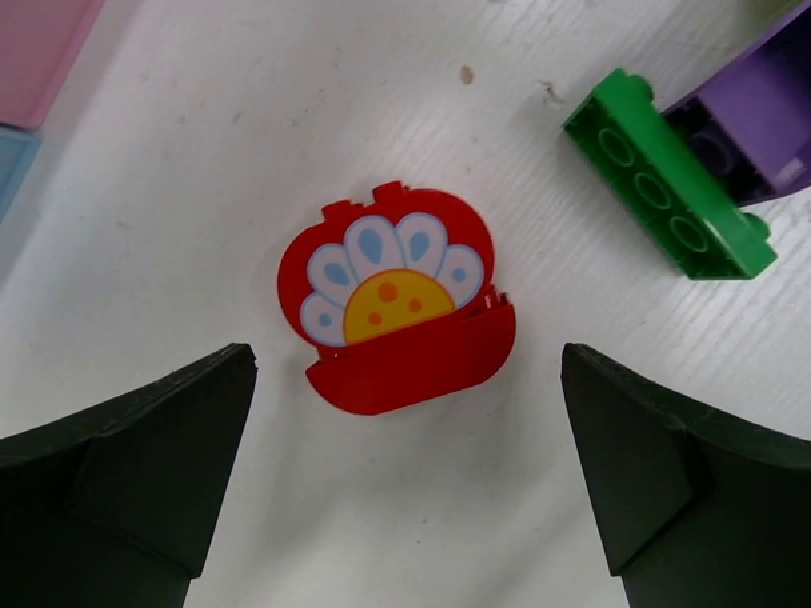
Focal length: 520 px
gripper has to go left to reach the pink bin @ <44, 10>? Yes
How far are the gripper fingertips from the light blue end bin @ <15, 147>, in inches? Something like 5.7 inches.
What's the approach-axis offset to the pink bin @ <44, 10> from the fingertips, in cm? Estimated 7.9 centimetres.
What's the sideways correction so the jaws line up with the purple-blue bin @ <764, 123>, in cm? About 7.9 centimetres right.
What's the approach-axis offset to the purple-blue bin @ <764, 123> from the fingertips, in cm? The purple-blue bin @ <764, 123> is 1.7 centimetres ahead.
